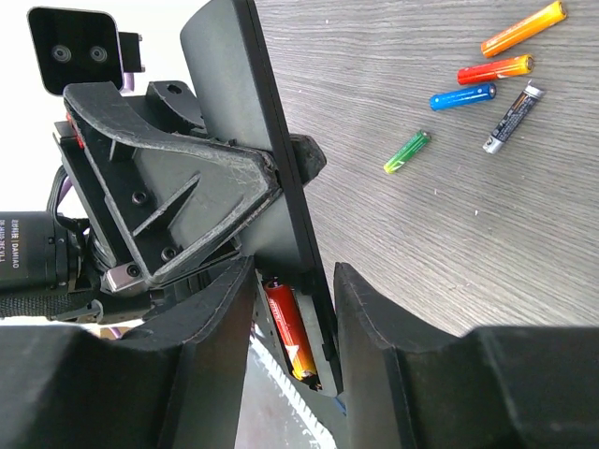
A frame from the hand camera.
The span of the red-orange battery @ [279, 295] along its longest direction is 1.6 inches.
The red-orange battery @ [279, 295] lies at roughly 5.5 inches from the camera.
